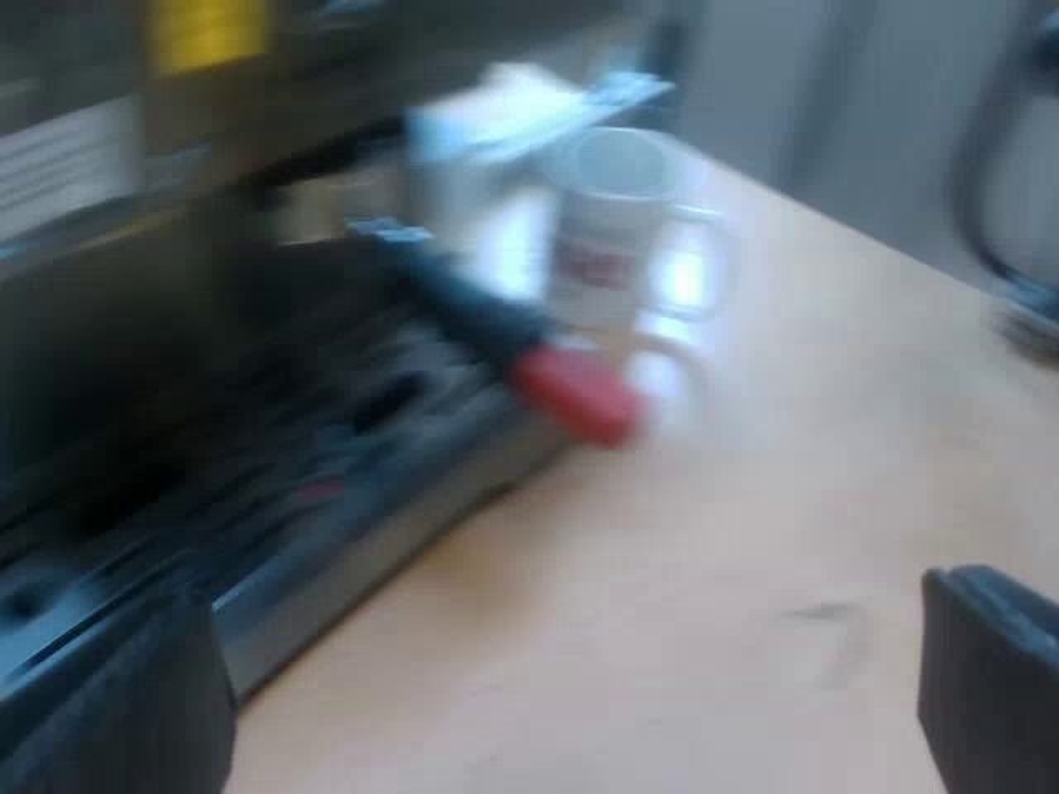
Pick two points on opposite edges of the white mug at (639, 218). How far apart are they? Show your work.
True span ≈ 11.0 cm
Endpoints: (639, 129), (639, 310)
Span in the image = 310 - 129 = 181 px
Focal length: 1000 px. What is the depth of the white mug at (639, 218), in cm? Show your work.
Distance from the camera = focal length · true span / span in the image = 1000 · 11.0 / 181 = 60.8 cm
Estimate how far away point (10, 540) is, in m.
0.399
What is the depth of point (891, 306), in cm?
66.6
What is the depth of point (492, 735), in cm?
41.9
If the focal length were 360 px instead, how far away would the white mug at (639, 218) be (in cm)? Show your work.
Distance from the camera = focal length · true span / span in the image = 360 · 11.0 / 181 = 21.9 cm
